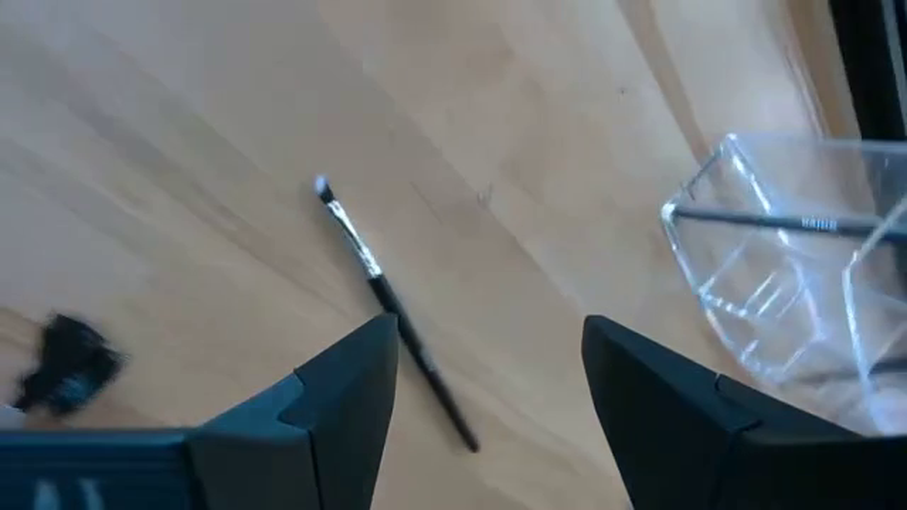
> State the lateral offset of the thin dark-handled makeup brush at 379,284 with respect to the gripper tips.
Left 39mm
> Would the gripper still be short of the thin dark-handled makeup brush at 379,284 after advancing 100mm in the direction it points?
No
